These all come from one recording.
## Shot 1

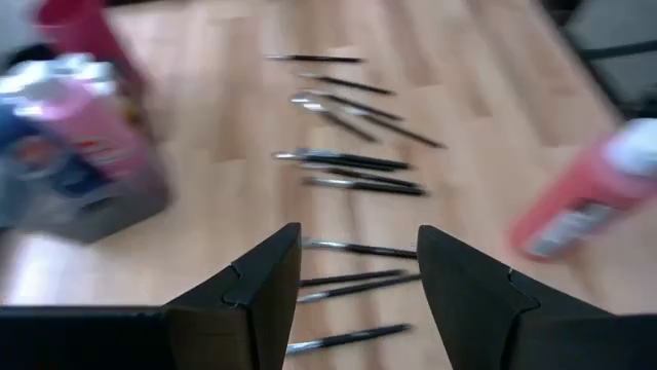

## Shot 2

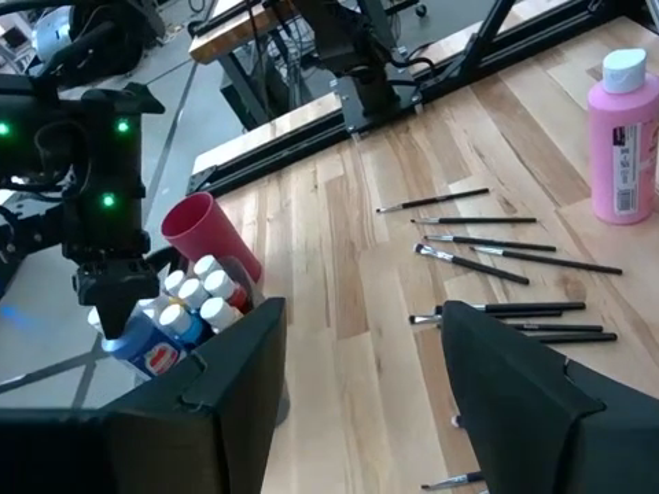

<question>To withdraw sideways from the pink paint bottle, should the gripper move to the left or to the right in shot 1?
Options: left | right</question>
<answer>left</answer>
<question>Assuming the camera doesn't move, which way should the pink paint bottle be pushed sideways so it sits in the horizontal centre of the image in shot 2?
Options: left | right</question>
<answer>left</answer>
